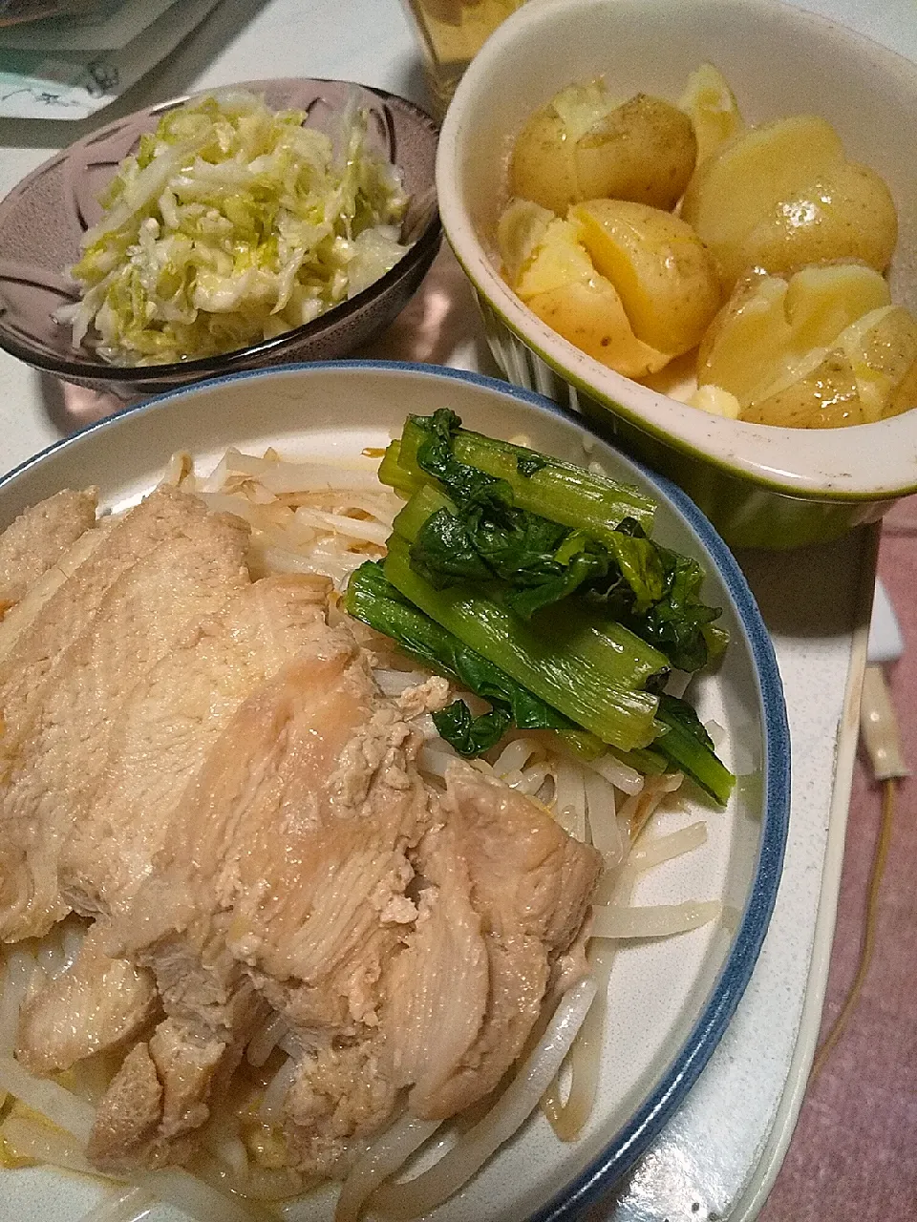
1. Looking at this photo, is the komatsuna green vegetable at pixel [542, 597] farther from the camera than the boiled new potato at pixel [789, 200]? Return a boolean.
False
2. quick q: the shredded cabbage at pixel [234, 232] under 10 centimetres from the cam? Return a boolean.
False
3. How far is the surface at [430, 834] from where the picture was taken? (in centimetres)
24.1 centimetres
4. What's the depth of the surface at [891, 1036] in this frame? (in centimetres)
41.3 centimetres
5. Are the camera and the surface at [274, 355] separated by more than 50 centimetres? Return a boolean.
False
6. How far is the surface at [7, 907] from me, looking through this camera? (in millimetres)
249 millimetres
